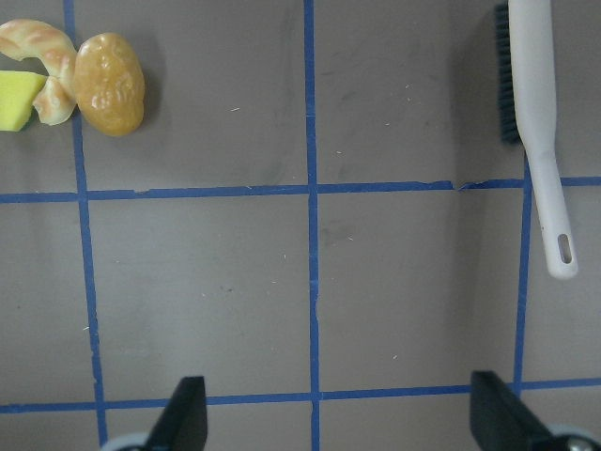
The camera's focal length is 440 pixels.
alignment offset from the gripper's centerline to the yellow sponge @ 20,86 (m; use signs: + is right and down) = [-0.29, -0.17]
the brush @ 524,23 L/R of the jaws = right
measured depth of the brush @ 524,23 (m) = 0.41
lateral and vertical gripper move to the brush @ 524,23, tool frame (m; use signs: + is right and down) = [0.19, -0.22]
